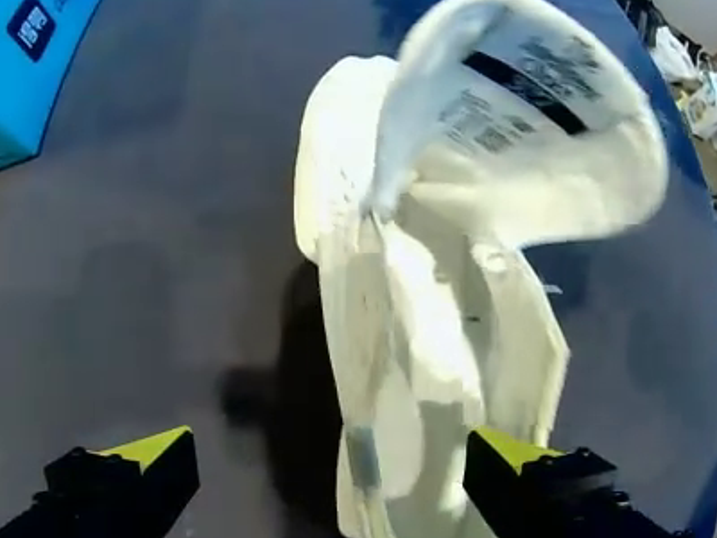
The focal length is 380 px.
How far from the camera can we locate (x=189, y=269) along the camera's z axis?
21.6cm

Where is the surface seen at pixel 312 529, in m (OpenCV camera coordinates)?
(-0.025, 0.154, 0.185)

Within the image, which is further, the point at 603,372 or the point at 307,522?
the point at 603,372

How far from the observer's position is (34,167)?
0.746 feet

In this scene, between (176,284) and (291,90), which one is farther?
(291,90)

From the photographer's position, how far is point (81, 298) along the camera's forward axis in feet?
0.680

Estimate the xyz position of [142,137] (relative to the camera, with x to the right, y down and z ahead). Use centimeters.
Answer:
(-15.8, -10.0, 23.6)

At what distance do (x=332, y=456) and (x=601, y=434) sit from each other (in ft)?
0.608

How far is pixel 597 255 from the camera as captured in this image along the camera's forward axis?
234mm

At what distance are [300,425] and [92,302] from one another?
160mm

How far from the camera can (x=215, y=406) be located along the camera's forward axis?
0.199 metres

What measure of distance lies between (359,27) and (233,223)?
19.4 centimetres

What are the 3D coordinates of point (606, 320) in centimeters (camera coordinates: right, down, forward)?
(17.5, 3.3, 22.4)

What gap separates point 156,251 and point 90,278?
56 millimetres

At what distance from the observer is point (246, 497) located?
0.614ft

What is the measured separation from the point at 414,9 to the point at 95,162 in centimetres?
29.5

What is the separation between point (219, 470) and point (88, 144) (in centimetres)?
26.1

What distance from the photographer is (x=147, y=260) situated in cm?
21.6

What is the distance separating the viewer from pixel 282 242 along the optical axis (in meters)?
0.223

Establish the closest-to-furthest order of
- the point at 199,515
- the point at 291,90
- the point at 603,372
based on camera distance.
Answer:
the point at 199,515 → the point at 603,372 → the point at 291,90

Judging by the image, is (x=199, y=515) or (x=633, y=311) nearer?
(x=199, y=515)

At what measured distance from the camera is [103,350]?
0.201 m

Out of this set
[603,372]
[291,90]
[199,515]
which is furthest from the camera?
[291,90]
